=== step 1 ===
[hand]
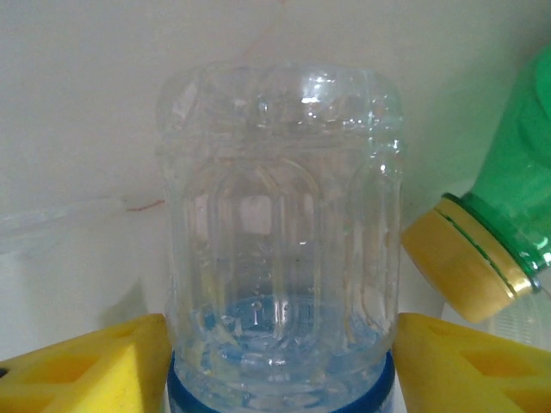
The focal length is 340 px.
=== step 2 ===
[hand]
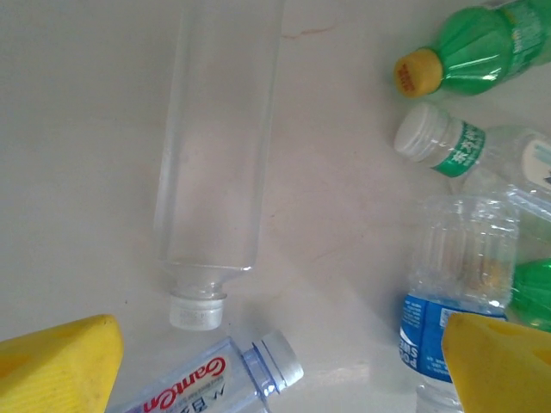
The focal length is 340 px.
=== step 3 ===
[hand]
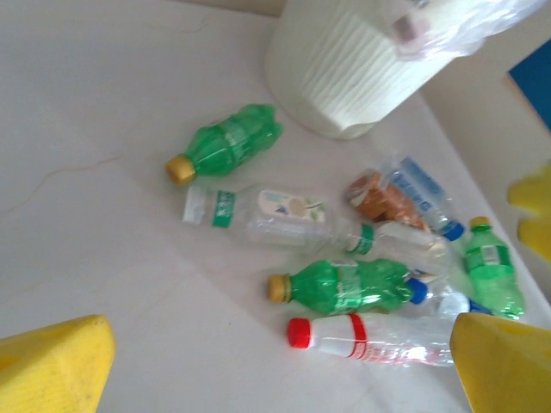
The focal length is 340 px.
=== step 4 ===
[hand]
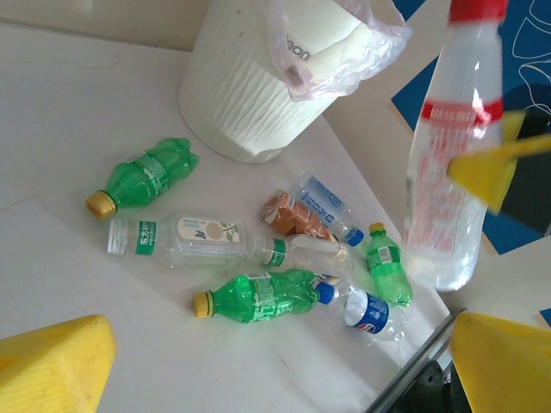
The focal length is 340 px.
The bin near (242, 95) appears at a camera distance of 47.6 centimeters.
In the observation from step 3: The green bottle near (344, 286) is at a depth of 35.5 centimeters.
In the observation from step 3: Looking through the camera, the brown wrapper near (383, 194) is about 44.3 centimeters away.
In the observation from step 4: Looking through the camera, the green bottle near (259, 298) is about 40.8 centimeters away.
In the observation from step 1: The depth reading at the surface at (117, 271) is 13.6 centimeters.
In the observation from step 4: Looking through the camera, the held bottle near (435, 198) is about 23.5 centimeters away.
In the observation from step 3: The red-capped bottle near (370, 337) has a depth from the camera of 35.1 centimeters.
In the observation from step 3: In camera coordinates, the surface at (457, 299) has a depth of 42.8 centimeters.
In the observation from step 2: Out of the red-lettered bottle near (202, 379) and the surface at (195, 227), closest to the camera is the red-lettered bottle near (202, 379).
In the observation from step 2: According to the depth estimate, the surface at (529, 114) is 30.1 centimeters from the camera.
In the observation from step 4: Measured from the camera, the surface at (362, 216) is 71.0 centimeters away.
